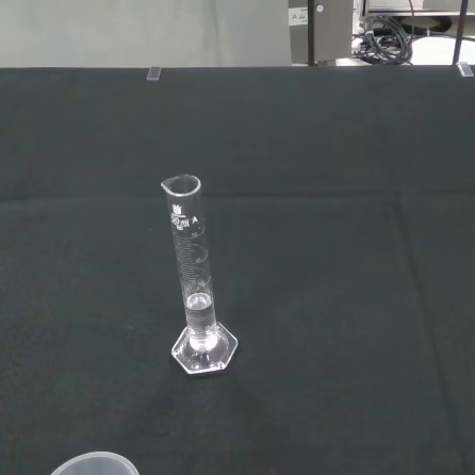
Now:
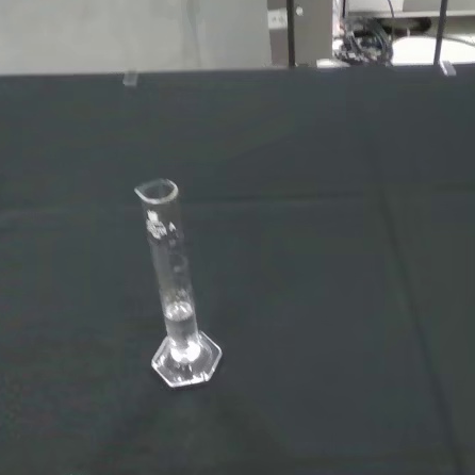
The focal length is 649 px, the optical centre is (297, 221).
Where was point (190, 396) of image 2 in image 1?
[207, 384]
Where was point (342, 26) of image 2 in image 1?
[362, 24]
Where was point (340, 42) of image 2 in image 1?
[359, 40]
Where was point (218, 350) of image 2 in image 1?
[235, 341]
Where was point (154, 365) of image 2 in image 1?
[174, 353]
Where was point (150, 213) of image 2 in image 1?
[175, 207]
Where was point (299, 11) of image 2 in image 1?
[320, 8]
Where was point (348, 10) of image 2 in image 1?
[369, 8]
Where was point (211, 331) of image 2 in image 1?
[228, 322]
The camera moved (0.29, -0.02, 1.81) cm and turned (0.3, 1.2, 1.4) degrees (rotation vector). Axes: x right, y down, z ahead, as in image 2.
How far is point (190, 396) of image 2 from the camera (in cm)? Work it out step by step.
In image 1: (207, 384)
Lens distortion: small
Corrected for the turn = (207, 384) rotated by (-0.3, -1.2, -1.4) degrees = (197, 390)
Disparity in x = 197 - 190 = 7 px, too small to triangulate
Estimated depth ≈ 56.4 cm
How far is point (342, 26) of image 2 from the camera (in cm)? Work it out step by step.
In image 1: (362, 24)
Lens distortion: small
Corrected for the turn = (362, 24) rotated by (-0.3, -1.2, -1.4) degrees = (343, 27)
Disparity in x = 343 - 342 = 1 px, too small to triangulate
Estimated depth ≈ 266.7 cm
